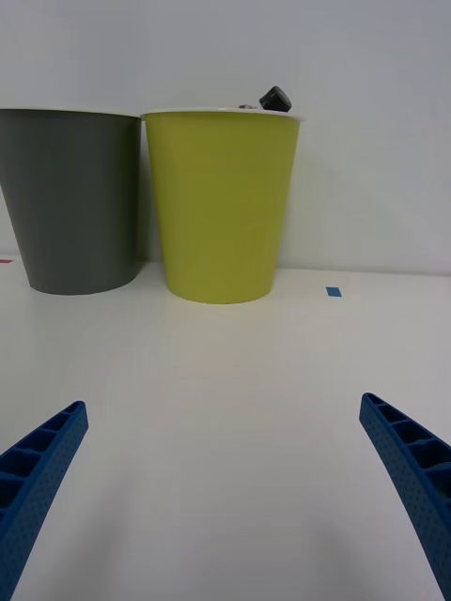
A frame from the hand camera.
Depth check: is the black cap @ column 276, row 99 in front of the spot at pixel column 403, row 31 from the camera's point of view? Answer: yes
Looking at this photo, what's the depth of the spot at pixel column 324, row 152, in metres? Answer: about 0.558 metres
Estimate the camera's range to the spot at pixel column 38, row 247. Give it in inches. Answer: about 18.8 inches
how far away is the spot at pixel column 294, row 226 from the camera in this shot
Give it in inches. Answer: about 24.2 inches
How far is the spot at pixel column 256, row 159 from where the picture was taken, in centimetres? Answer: about 41.2 centimetres
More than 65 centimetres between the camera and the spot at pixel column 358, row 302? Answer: no
